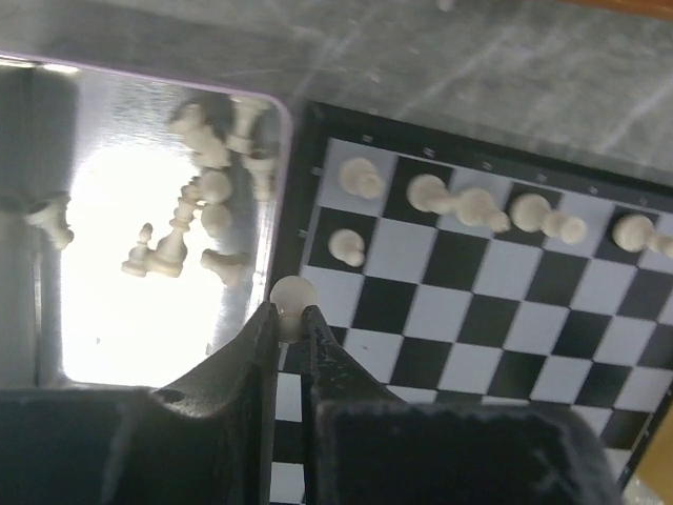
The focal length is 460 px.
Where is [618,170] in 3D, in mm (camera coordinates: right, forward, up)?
(159, 264, 46)

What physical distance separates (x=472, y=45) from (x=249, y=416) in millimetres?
219

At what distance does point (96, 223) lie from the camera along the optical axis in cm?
21.9

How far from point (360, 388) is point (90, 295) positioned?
0.660 ft

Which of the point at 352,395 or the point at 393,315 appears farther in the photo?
the point at 393,315

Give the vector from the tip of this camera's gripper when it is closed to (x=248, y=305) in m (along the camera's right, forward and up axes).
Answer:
(-0.034, 0.099, -0.011)

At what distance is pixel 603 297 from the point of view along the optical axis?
0.890 feet

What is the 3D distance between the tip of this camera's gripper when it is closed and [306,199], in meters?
0.084

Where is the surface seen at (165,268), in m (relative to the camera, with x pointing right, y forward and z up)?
(-0.083, 0.215, -0.008)

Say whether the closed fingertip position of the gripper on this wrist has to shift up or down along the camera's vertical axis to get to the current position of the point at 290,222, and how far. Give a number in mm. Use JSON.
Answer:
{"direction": "up", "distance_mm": 33}

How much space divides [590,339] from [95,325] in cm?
28.6

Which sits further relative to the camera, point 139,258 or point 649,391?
point 649,391

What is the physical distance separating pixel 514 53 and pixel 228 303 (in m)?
0.196

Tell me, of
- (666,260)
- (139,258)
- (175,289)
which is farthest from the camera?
(666,260)

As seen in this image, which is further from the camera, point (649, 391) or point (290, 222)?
point (649, 391)

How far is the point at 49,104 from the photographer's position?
19.7 cm

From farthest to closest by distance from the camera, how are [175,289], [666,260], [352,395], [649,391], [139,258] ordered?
[649,391]
[666,260]
[175,289]
[139,258]
[352,395]

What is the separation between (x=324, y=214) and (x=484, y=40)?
0.380 ft

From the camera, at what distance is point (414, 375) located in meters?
0.267

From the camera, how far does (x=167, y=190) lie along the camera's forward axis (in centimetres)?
22.0

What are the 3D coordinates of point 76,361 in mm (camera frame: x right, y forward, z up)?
(-144, 241, -60)

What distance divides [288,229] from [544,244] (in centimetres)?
13.9

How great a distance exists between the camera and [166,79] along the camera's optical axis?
0.191 metres

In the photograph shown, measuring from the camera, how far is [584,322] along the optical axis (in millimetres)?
275

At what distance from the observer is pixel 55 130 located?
20.1 centimetres

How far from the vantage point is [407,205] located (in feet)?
0.755

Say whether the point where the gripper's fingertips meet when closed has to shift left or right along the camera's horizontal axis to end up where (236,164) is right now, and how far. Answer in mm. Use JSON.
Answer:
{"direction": "left", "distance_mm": 35}
